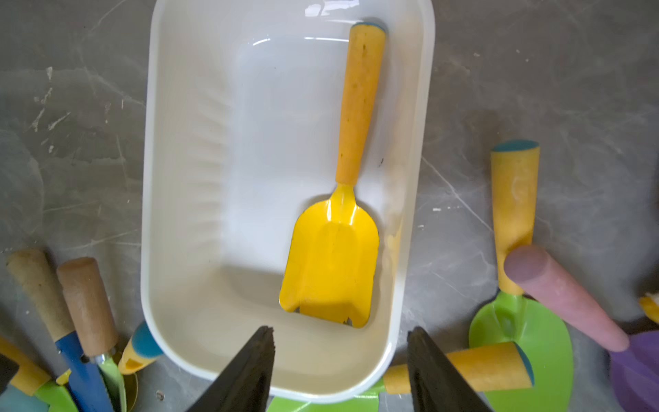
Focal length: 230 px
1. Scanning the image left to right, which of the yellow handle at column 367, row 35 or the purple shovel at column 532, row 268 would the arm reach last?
The purple shovel.
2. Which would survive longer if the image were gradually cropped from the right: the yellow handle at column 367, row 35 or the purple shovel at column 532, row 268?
The yellow handle.
